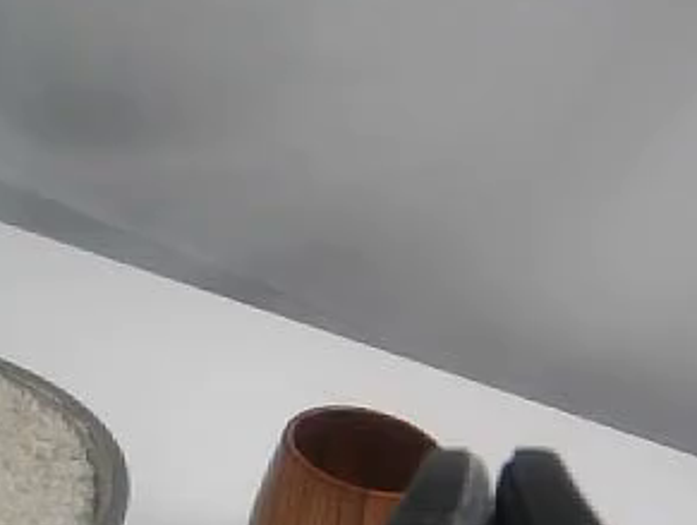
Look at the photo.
How far from the camera would you say the point at (588, 463) is? Roughly is fine. Don't use digits.
sixty-six centimetres
Which is nearer in depth, the point at (53, 435) or the point at (374, 135)?
the point at (53, 435)
How far is the point at (413, 351) from me, looking through this camera? Roughly is fine. Don't use digits.
eighty-six centimetres
Report the depth value at the point at (695, 106). Roughly is fine. Don't use digits.
seventy-six centimetres
How distant is the point at (53, 435) from the point at (695, 106)? Roughly is fine. Don't use digits.
forty-six centimetres
